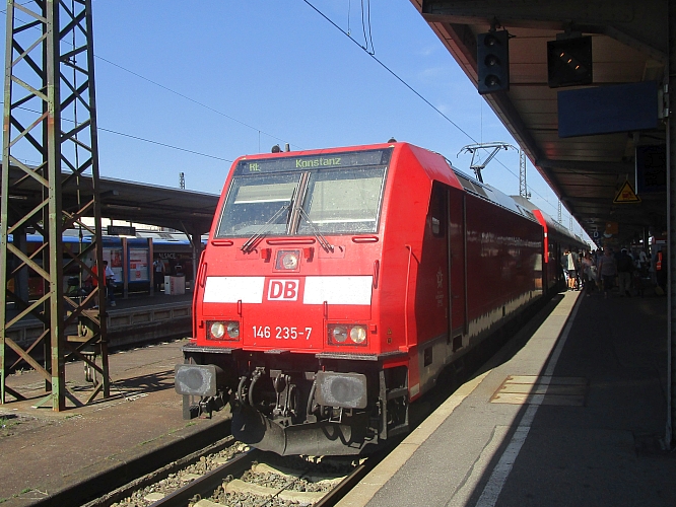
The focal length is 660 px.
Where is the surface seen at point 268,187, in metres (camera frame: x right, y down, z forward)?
(-0.74, -0.71, 7.03)

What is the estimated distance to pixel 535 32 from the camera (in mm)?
8012

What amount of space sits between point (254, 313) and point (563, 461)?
3.02m

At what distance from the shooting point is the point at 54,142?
844 cm

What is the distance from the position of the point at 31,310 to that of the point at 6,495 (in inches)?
153

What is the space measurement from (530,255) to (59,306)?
11.0 metres

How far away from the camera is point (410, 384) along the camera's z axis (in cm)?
600

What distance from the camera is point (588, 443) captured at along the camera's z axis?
5.83m

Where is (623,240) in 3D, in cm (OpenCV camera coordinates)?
(2360, -105, 5398)

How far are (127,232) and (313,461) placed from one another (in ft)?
85.0

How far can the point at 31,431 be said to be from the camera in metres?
7.35

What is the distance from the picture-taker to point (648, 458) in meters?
5.39

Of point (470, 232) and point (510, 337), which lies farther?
point (510, 337)

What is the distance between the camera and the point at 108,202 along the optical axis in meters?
21.0

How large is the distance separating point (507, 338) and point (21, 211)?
51.6ft

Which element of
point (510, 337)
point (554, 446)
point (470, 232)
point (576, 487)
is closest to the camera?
point (576, 487)

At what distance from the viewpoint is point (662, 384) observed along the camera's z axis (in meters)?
8.09

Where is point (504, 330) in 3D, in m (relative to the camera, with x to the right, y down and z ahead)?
(3.43, 1.58, 13.47)

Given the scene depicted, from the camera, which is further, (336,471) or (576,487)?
(336,471)

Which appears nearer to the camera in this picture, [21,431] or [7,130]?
[21,431]

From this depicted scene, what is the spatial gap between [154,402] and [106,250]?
71.7ft

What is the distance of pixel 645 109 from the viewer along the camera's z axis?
5.93 meters

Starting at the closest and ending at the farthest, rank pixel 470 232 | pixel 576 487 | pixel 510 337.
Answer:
pixel 576 487
pixel 470 232
pixel 510 337
